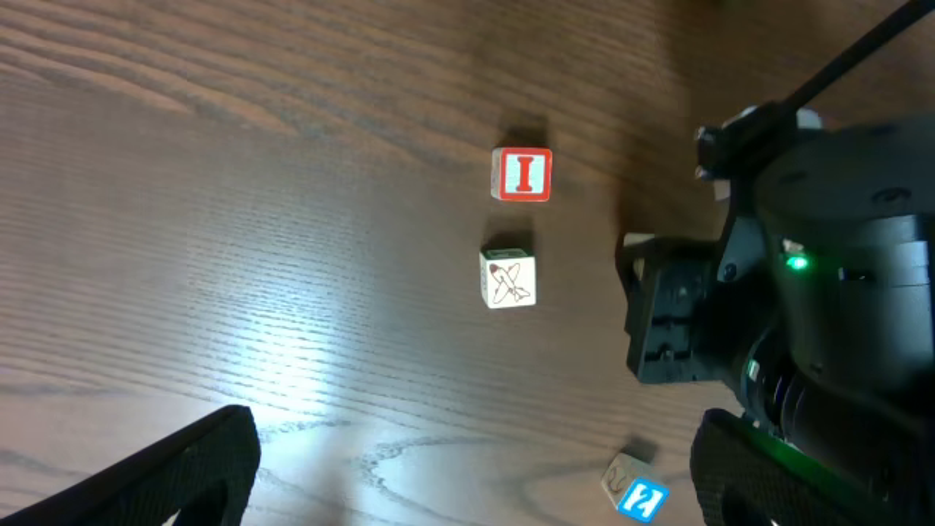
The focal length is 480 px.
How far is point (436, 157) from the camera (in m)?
0.295
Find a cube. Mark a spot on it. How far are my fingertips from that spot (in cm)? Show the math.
Where the fingertips would meet: pixel (466, 431), depth ≈ 9.5 cm
Cube: pixel (507, 263), depth ≈ 28.3 cm
Ahead = object depth − fingertip depth = 28.3 − 9.5 = 18.8 cm
Right of the fingertips ≈ 2.3 cm
Down from the fingertips ≈ -3.3 cm
Distance = √(ahead² + right² + down²) = √(18.8² + 2.3² + (-3.3)²) = 19.2 cm
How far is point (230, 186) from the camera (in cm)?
28.3
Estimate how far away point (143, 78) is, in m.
0.265
